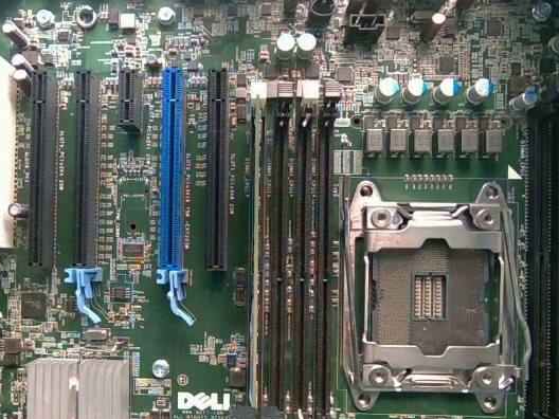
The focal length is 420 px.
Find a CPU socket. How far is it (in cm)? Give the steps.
Position in the image: (429, 309)
Edges: (430, 392), (433, 203)
Size in the image = sqrt((433 - 430)^2 + (392 - 203)^2) = 189 px
True size: about 8.4 cm
Distance from the camera = focal length * true size / size in the image = 420 * 8.4 / 189 = 18.7 cm
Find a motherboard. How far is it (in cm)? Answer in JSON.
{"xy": [294, 206], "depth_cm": 19.1}
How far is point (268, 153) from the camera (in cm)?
19.1
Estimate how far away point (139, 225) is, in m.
0.20
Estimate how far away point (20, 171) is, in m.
0.20
